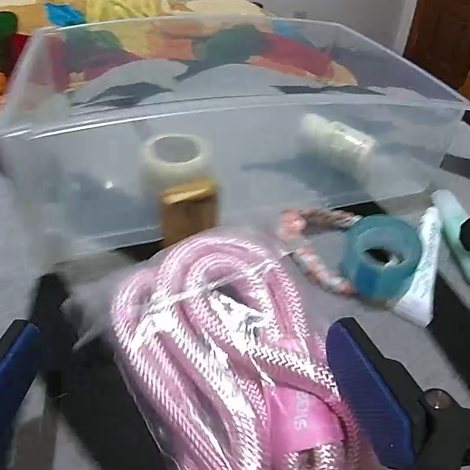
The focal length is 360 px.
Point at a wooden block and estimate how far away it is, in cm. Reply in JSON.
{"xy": [189, 207], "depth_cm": 14.5}
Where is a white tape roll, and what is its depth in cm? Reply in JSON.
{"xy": [169, 159], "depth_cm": 14.1}
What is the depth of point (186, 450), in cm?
9.6
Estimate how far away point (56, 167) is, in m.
0.127
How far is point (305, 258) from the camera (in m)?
0.164
